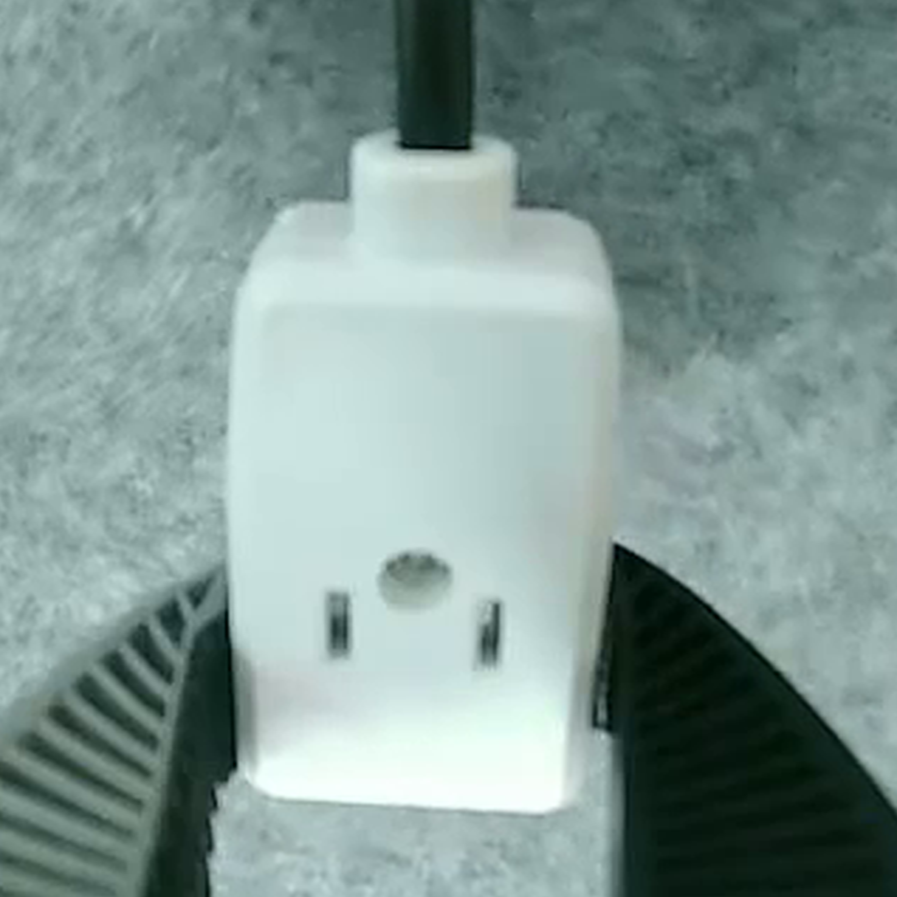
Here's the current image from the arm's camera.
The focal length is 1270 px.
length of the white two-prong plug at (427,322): 58 mm.
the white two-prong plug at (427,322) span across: 31 mm.
